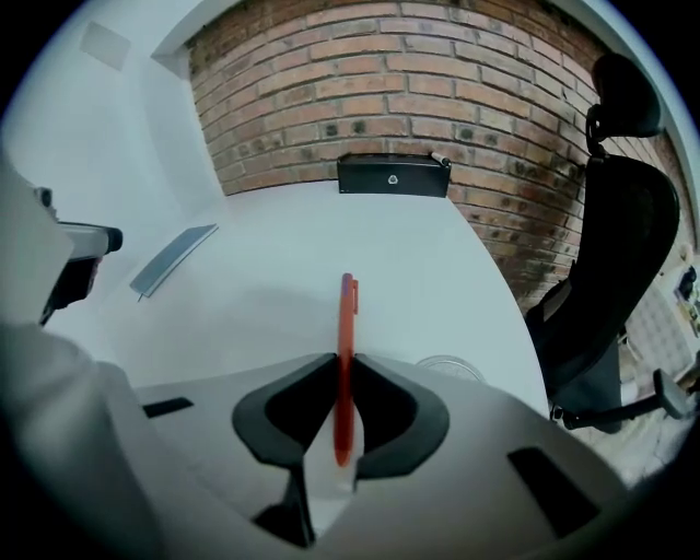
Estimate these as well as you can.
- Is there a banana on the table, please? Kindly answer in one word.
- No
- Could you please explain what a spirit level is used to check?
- A spirit level is used to check whether a surface is perfectly horizontal or vertical.
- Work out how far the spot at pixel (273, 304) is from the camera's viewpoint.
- Roughly 15.7 centimeters
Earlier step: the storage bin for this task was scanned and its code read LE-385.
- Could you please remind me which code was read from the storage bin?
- The storage bin's code was LE-385.
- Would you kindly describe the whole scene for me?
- A gripper with black fingertips is holding a red pen over a white table. A black box and a flat blue-grey item rest on the table, with a brick wall behind it. A black office chair stands to the right.
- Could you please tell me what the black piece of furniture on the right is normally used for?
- Sitting on
